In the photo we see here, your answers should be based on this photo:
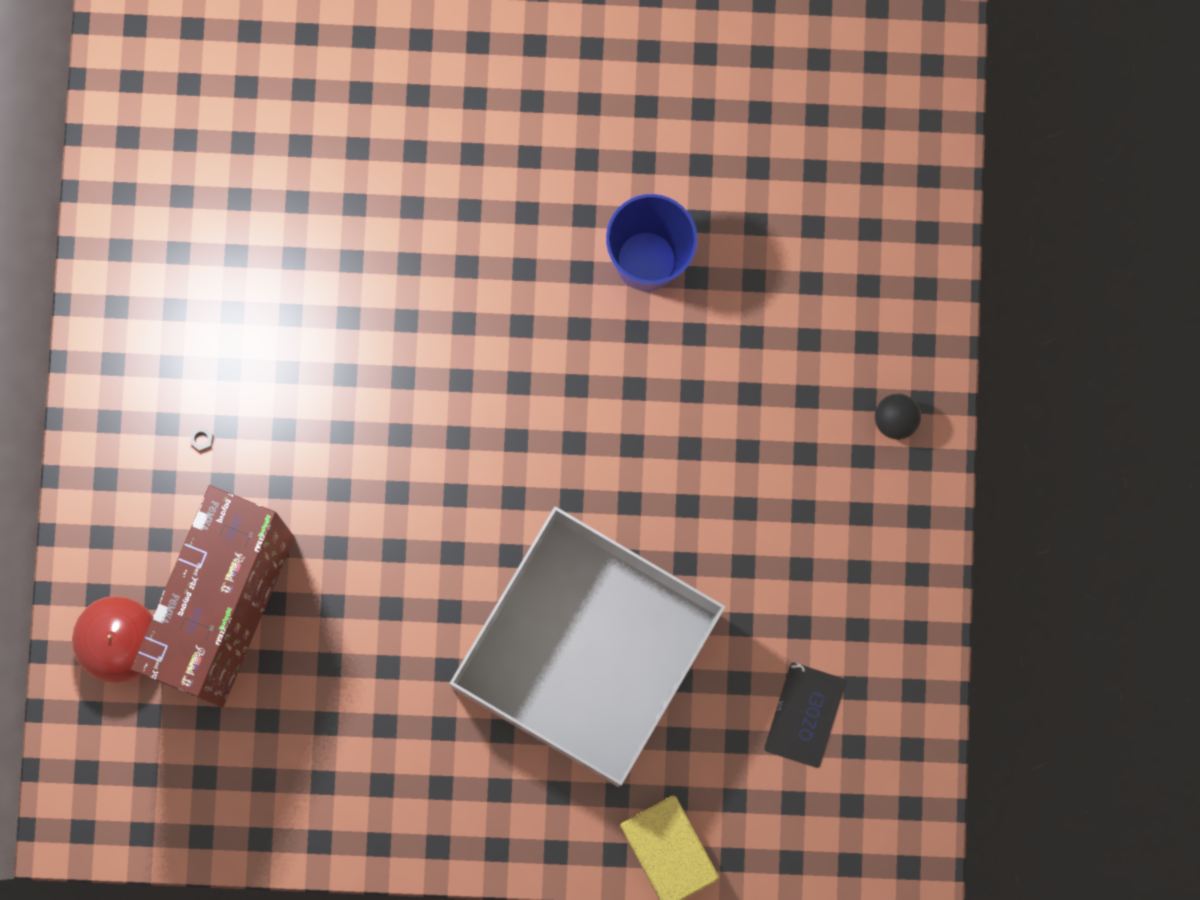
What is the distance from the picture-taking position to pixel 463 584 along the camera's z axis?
270.1cm

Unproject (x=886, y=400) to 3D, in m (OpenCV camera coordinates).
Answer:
(0.263, -0.046, 2.701)

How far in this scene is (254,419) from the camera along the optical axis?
8.908ft

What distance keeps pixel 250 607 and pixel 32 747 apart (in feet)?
0.867

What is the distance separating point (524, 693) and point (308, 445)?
30.4cm

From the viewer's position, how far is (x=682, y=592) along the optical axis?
2.680 meters

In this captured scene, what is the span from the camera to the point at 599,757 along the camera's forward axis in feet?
8.797

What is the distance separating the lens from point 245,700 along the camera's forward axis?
8.799 feet

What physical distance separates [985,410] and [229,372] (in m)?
1.241

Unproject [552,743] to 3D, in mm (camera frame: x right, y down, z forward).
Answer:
(-42, 259, 2596)

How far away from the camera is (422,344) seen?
272.9cm

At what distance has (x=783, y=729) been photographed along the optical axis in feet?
8.831

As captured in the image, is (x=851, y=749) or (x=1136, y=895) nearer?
(x=851, y=749)

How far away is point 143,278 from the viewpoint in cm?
272.9

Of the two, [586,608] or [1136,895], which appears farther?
[1136,895]

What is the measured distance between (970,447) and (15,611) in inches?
39.92
